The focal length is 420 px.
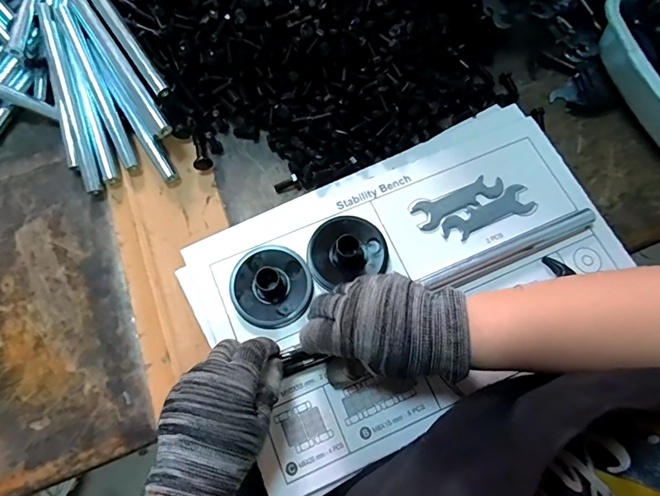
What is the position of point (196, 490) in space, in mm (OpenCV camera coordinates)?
(-82, 150, 262)

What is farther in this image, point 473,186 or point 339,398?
point 473,186

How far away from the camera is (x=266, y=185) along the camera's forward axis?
42.0 cm

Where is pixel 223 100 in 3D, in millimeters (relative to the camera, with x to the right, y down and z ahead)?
(-105, -145, 417)

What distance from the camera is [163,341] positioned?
0.37m

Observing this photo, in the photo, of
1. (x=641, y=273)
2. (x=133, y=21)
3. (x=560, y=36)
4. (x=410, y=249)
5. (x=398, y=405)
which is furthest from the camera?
(x=560, y=36)

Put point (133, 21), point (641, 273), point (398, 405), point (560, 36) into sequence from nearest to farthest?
point (641, 273) < point (398, 405) < point (133, 21) < point (560, 36)

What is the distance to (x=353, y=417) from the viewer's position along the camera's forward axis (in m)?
0.34

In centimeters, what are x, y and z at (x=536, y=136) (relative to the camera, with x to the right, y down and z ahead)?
(20.9, -11.3, 42.9)

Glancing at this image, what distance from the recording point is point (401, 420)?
0.34m

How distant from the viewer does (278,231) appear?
394mm

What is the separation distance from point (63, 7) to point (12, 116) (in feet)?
0.41

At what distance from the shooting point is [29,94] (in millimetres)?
439

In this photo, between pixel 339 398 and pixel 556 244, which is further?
pixel 556 244

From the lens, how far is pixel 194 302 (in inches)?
14.90

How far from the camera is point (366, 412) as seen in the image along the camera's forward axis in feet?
1.13

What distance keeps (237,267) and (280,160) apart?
4.78 inches

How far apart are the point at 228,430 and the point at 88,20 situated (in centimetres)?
41.2

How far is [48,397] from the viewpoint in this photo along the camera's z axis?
0.36m

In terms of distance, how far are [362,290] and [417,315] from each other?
0.04m

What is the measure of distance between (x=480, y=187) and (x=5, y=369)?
46.3 centimetres

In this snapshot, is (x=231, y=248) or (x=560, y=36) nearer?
(x=231, y=248)

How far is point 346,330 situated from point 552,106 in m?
0.34
